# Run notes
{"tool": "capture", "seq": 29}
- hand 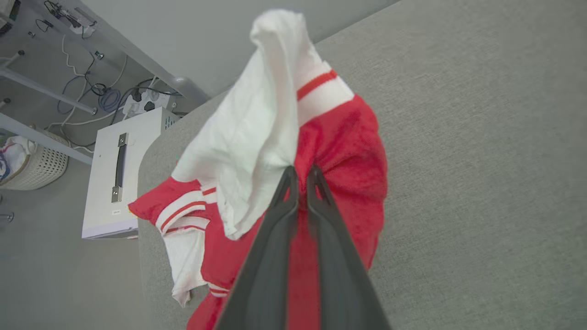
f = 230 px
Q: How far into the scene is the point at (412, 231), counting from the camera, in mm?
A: 198mm
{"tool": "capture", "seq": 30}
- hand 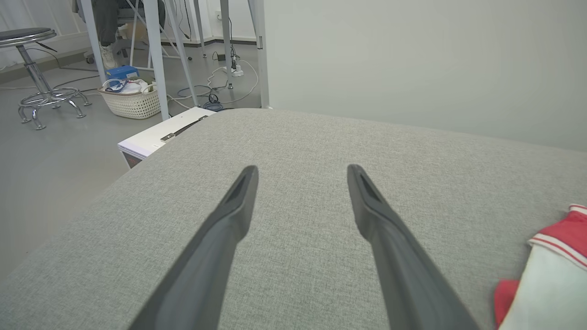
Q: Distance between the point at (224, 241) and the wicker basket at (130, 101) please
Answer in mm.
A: 1361mm
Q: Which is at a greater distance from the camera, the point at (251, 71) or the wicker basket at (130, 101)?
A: the point at (251, 71)
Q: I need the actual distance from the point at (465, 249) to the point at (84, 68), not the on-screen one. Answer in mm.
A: 2890mm
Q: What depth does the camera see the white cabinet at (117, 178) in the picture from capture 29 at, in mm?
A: 585mm
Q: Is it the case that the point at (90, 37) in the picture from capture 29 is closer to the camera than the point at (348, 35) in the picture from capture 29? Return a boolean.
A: false
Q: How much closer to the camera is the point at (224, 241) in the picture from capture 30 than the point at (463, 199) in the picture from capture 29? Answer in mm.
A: 124mm
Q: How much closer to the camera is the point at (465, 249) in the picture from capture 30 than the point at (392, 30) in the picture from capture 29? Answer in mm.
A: 78mm
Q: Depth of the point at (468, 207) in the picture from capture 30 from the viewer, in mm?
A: 235mm
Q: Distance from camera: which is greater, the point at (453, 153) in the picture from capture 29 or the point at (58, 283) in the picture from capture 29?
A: the point at (58, 283) in the picture from capture 29
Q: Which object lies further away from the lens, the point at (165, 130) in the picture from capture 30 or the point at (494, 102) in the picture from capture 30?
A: the point at (165, 130) in the picture from capture 30
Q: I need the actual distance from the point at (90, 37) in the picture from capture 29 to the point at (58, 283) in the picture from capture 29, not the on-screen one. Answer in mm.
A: 1291mm
